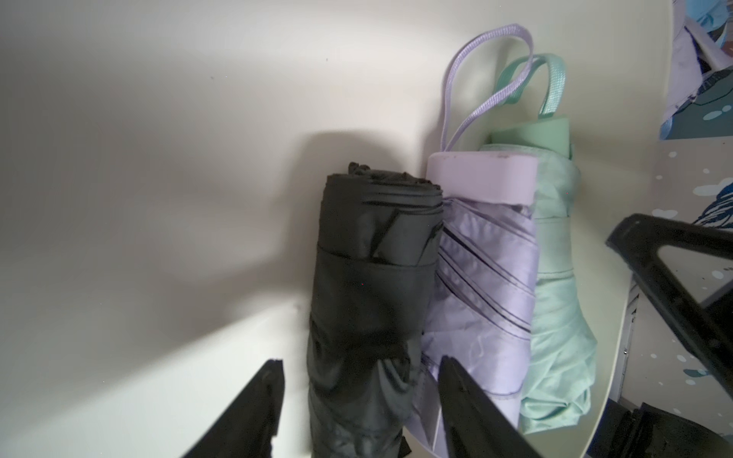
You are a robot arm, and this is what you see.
Counting only the direction the gripper points, the black umbrella is ahead of the jaw tips by 2.1 centimetres.
The up/down move of the end effector in its own frame that lines it up with the black umbrella is 4.5 centimetres up.
